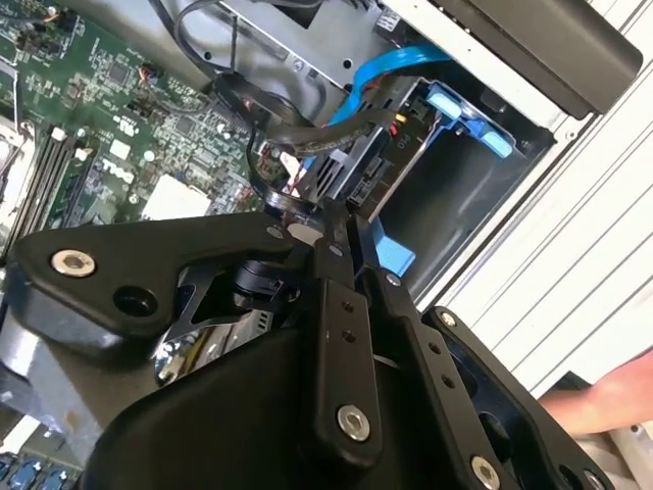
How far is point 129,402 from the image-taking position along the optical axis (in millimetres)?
66

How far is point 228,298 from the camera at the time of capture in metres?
0.106

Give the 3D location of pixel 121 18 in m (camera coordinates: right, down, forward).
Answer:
(-0.152, -0.168, 0.299)

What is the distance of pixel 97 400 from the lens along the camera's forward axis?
2.50 inches

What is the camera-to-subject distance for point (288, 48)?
0.227 metres

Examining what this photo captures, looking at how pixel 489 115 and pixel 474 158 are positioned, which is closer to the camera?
pixel 489 115

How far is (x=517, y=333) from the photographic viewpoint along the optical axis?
419mm

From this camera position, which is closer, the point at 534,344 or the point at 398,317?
the point at 398,317

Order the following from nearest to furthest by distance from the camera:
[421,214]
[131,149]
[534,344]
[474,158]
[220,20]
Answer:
[474,158] < [421,214] < [220,20] < [131,149] < [534,344]

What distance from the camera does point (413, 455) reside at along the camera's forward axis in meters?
0.073

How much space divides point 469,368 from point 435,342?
0.057ft

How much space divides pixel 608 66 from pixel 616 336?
474 mm

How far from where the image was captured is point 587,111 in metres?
0.175

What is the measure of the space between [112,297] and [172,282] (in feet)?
0.040

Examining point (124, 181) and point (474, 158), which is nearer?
point (474, 158)

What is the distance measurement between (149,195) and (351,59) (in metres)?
0.206

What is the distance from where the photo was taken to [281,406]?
0.072m

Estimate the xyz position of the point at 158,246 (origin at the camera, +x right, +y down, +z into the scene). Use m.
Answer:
(-0.035, 0.001, 0.086)

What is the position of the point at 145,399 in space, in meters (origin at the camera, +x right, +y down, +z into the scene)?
(-0.028, 0.024, 0.062)

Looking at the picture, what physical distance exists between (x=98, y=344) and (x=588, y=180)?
0.400 meters

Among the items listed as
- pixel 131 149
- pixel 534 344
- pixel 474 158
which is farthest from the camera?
pixel 534 344

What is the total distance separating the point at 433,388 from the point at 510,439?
2.9 centimetres

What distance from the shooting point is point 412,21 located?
161 millimetres
